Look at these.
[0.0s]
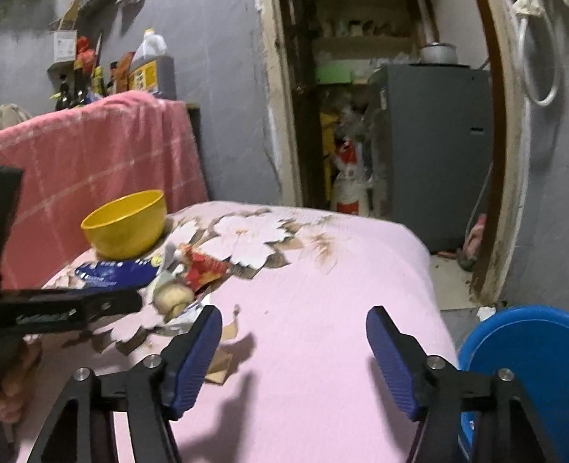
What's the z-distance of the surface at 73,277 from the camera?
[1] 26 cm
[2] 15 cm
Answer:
[1]
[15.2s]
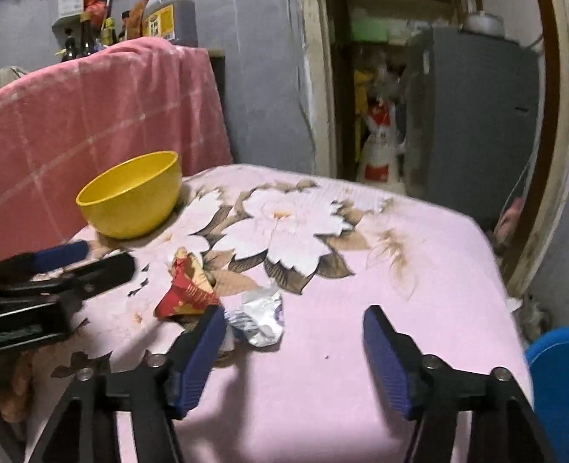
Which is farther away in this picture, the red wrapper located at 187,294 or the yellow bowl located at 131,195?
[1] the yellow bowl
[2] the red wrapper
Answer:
[1]
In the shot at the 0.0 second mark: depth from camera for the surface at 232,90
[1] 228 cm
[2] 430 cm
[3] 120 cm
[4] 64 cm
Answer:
[4]
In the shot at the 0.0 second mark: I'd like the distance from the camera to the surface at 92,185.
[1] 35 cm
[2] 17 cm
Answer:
[1]
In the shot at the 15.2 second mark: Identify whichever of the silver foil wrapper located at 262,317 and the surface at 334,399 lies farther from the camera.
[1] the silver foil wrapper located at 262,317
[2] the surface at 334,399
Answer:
[1]
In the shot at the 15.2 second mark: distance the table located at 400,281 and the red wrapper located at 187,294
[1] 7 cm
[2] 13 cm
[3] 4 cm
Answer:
[2]
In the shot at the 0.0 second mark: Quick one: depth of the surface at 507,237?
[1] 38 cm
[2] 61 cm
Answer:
[2]
